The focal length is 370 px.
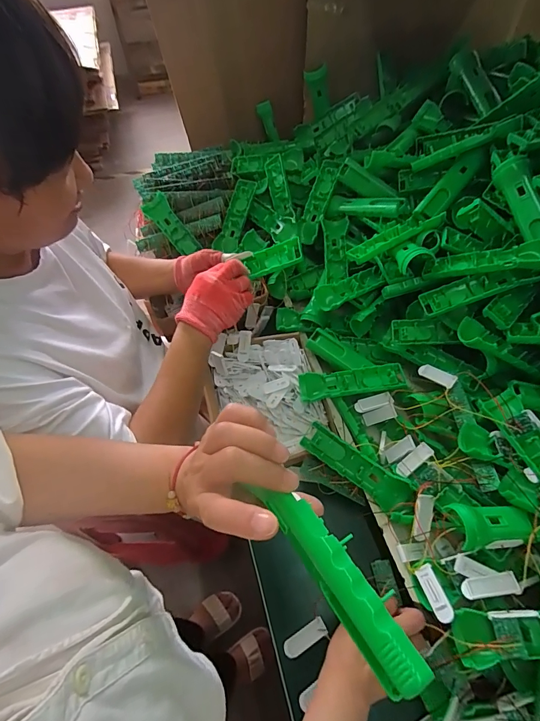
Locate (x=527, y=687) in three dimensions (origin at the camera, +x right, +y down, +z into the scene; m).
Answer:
(0.265, 0.337, 0.379)

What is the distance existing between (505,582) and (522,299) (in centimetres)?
35.1

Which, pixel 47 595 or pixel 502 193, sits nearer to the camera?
pixel 47 595

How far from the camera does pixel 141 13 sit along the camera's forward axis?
1.456 m

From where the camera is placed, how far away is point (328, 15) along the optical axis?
635mm

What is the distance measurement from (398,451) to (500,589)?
181 mm

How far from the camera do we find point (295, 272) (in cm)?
71.1

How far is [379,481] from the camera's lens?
49.6cm

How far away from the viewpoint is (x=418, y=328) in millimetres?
576

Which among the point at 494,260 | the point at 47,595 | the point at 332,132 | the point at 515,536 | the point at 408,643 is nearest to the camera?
the point at 408,643

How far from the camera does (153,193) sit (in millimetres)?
662

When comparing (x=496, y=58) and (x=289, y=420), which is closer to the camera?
(x=289, y=420)

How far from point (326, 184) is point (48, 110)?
19.92 inches

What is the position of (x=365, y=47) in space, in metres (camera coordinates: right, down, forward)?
(0.186, -0.608, 0.715)

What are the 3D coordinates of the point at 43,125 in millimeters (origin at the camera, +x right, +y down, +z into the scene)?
(-157, -164, 259)

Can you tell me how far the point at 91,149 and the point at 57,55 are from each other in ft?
5.205

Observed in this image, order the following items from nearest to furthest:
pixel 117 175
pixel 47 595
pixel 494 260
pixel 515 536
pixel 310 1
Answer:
pixel 47 595
pixel 515 536
pixel 494 260
pixel 310 1
pixel 117 175

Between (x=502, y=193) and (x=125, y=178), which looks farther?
(x=125, y=178)

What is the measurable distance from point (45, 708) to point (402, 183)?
721 millimetres

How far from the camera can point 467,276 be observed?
0.515 m

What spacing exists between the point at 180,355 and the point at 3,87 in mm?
302

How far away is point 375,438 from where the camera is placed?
0.550 meters

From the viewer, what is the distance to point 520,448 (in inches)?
17.58
